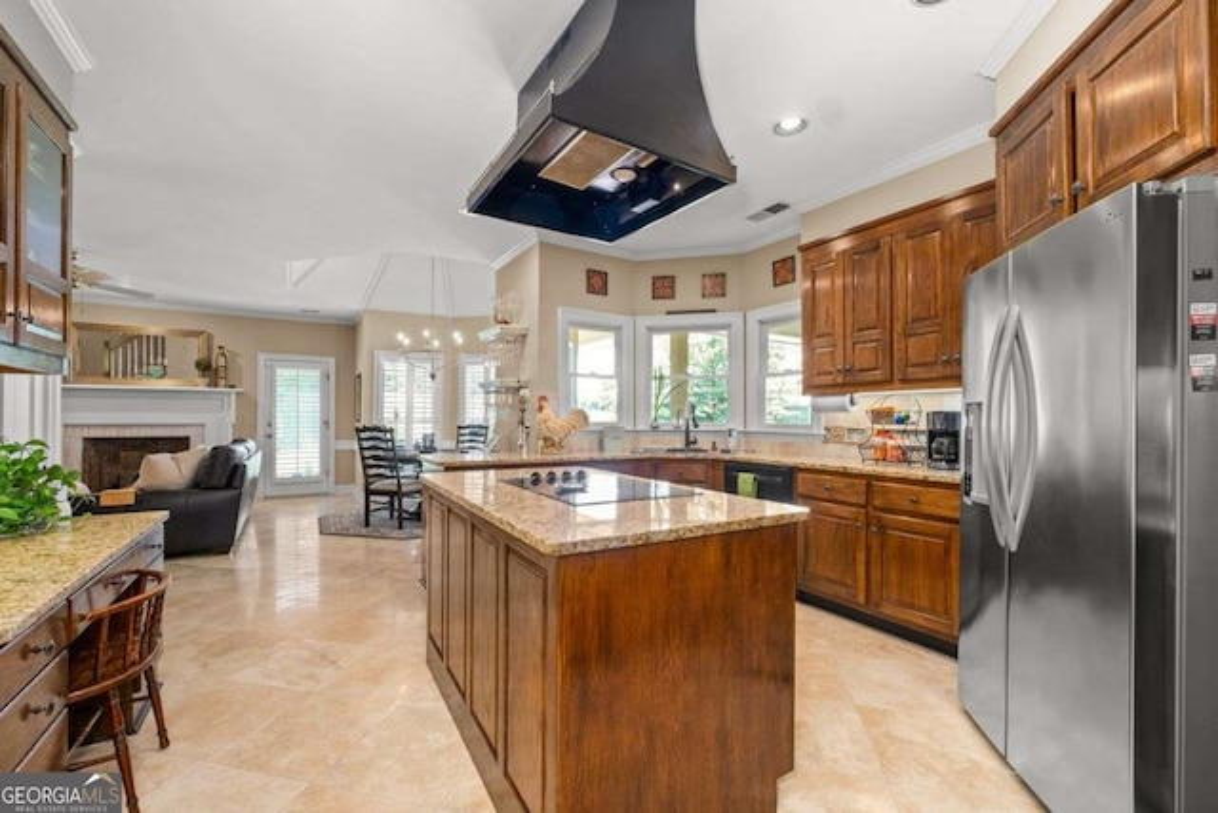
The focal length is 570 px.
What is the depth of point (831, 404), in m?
4.078
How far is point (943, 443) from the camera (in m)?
3.117
